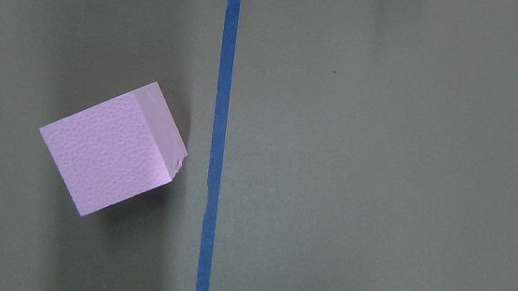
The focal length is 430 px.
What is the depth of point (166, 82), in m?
0.32
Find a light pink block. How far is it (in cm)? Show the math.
Position in the image: (115, 150)
Edges: (60, 173), (176, 126)
Span in pixels = sqrt((176 - 60)^2 + (173 - 126)^2) = 125 px
True span: about 8.2 cm
Depth = focal length * true span / span in pixels = 430 * 8.2 / 125 = 28.2 cm
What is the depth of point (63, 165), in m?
0.26
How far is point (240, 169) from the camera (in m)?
0.33
